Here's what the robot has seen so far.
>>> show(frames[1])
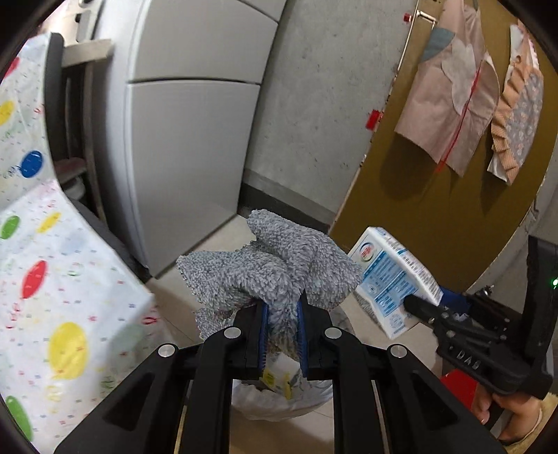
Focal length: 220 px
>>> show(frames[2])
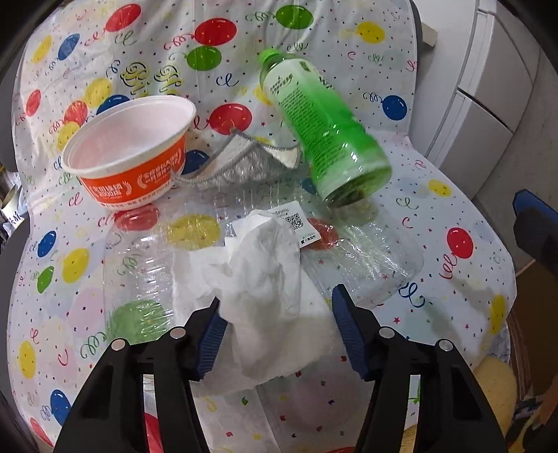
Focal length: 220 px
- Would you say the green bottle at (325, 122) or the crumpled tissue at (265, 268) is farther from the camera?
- The green bottle
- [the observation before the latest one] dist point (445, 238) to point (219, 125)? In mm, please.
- Around 903 mm
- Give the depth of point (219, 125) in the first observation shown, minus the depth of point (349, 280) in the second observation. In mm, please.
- 415 mm
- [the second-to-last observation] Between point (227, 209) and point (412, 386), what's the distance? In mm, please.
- Around 908 mm
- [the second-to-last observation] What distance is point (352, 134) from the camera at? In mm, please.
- Around 685 mm
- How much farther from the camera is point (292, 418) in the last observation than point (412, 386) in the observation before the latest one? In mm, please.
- 50 mm
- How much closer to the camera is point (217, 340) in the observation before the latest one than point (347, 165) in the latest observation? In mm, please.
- 74 mm
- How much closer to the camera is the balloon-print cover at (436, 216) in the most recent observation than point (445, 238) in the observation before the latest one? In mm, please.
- 451 mm
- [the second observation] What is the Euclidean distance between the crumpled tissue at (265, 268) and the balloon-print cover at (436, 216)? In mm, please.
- Around 224 mm
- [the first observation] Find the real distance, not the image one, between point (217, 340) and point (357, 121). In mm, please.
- Around 793 mm
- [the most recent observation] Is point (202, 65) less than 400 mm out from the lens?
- Yes
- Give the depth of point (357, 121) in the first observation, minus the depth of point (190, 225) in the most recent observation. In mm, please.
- 480 mm
